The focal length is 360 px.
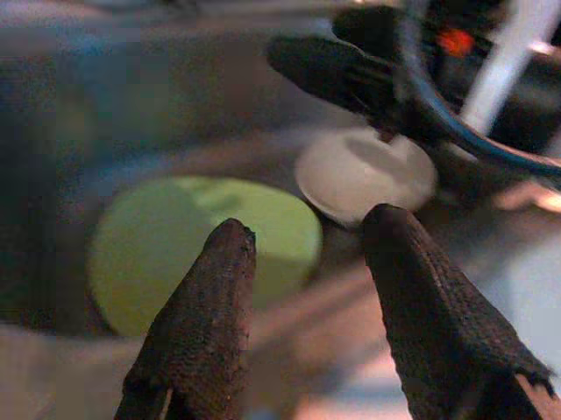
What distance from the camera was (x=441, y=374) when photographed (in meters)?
0.06

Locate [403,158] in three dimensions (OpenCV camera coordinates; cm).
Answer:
(14.8, -6.4, 43.8)

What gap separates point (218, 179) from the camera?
1.452ft

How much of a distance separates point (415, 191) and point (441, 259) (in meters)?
0.35

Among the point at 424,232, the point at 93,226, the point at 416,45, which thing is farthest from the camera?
the point at 93,226

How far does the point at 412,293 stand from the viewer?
7.2 cm

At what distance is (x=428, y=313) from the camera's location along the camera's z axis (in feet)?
0.22

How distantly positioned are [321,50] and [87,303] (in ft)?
0.94

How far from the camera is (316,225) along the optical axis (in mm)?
387

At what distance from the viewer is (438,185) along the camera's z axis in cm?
41.3

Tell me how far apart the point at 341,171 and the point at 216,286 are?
0.39 meters

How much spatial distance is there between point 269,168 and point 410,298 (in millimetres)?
403

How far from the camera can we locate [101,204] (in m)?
0.40

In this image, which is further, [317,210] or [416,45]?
[317,210]

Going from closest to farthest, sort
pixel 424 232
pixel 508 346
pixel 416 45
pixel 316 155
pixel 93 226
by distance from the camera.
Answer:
pixel 508 346
pixel 424 232
pixel 416 45
pixel 93 226
pixel 316 155

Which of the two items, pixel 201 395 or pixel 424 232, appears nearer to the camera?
pixel 201 395

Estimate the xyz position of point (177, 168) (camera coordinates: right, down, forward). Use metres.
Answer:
(-0.132, -0.053, 0.451)

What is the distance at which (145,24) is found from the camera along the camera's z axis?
37.6cm

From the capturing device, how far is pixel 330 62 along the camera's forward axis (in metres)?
0.16

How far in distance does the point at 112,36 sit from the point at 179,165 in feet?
0.52

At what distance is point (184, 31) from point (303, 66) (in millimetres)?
288

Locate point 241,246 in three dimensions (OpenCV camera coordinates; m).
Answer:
(-0.010, 0.009, 0.086)

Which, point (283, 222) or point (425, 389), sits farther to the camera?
point (283, 222)
